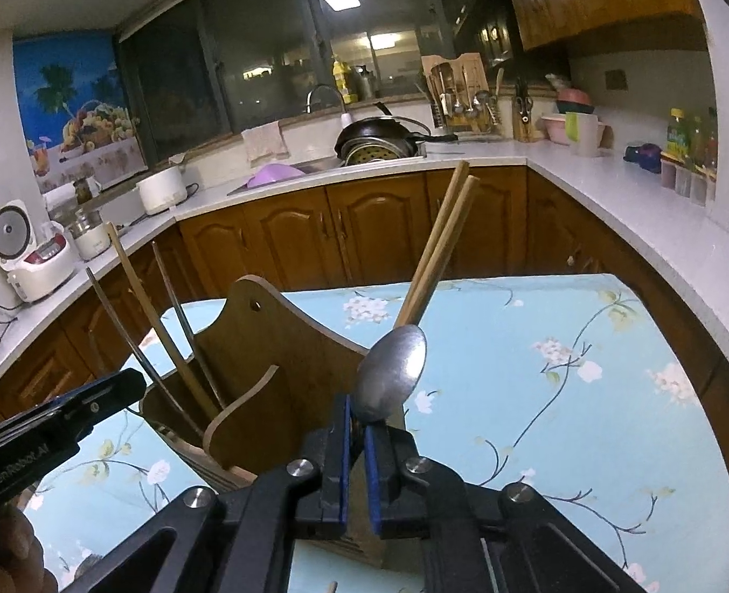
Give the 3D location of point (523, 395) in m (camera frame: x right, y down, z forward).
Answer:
(0.148, 0.089, 0.273)

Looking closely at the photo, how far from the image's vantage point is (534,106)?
1.201m

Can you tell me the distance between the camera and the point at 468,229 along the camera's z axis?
112.5 centimetres

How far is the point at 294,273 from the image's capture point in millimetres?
1338

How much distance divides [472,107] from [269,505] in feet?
4.831

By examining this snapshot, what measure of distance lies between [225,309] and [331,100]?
5.500ft

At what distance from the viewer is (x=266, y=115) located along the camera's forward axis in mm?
1629

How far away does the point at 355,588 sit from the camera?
6.25 inches

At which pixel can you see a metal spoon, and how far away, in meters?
(390, 380), 0.102 meters

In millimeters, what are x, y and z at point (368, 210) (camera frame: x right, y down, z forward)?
(15, -303, 1151)

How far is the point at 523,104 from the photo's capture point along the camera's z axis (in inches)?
43.70

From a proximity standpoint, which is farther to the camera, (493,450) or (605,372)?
(605,372)

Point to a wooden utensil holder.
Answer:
(282, 372)

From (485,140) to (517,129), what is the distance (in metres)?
0.159

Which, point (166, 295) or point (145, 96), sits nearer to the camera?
point (166, 295)

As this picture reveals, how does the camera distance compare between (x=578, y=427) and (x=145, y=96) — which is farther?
(x=145, y=96)

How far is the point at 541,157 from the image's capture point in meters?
0.926

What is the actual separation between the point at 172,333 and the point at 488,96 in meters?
1.389

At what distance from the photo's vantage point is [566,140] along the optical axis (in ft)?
3.537

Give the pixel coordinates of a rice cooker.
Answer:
[36, 258]
